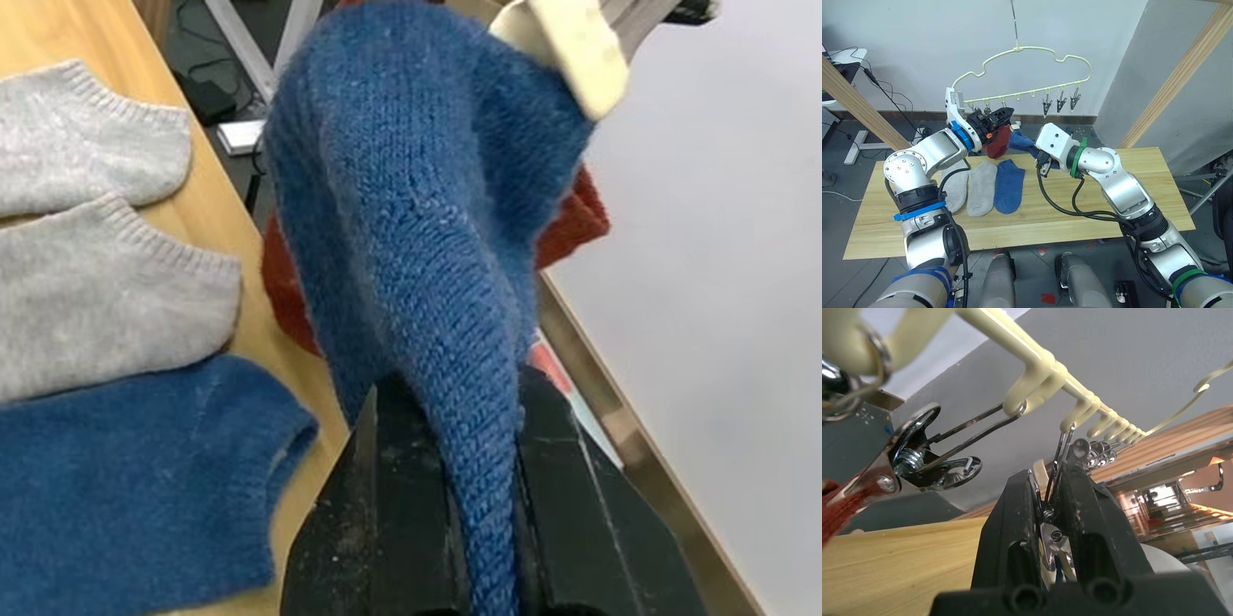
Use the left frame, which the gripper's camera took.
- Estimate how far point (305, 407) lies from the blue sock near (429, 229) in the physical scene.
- Approx. 234 millimeters.
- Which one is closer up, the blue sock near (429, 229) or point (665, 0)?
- The blue sock near (429, 229).
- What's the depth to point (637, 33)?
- Approx. 128 millimeters.
